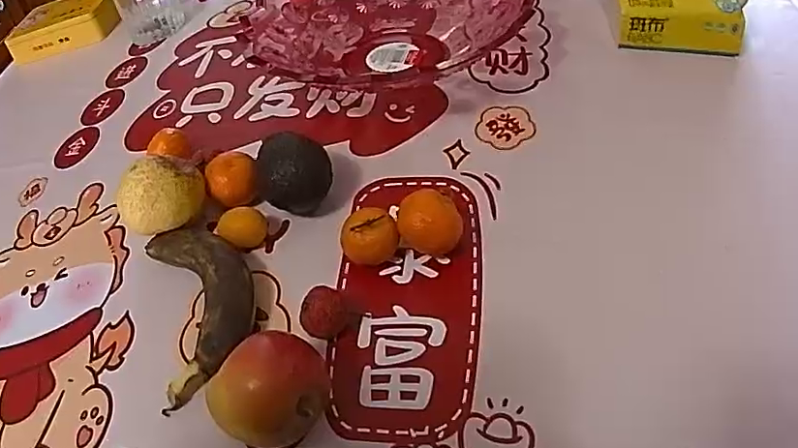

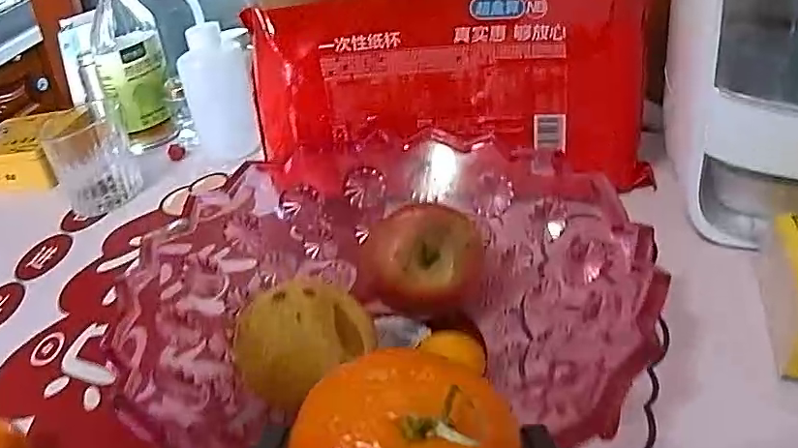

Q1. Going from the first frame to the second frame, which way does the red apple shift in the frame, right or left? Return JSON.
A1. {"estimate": "right"}

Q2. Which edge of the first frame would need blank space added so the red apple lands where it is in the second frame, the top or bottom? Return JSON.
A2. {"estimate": "bottom"}

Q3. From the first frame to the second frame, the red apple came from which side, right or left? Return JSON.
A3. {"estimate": "left"}

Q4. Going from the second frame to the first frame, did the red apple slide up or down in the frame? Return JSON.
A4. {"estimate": "down"}

